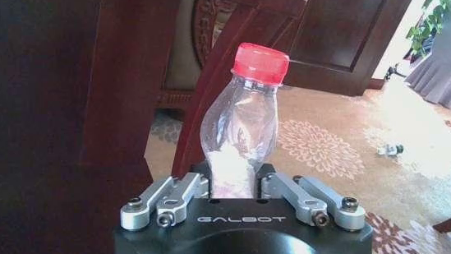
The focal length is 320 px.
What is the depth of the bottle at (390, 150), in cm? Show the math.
Real size ≈ 13.3 cm
Edge pixels: (377, 150), (403, 150)
Apparent size = 403 - 377 = 26 px
Distance from the camera = focal length × real size / apparent size = 320 × 13.3 / 26 = 163.7 cm
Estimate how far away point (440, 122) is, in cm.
240.9
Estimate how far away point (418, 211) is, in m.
1.280
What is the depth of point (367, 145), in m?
1.699
